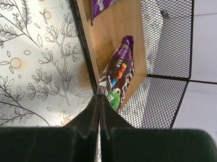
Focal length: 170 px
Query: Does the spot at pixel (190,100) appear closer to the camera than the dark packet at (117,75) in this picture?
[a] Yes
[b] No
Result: b
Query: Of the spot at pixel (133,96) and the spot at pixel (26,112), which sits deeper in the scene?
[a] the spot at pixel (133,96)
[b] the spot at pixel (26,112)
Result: a
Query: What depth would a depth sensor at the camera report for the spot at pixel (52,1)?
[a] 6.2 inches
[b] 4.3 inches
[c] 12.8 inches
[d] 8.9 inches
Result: a
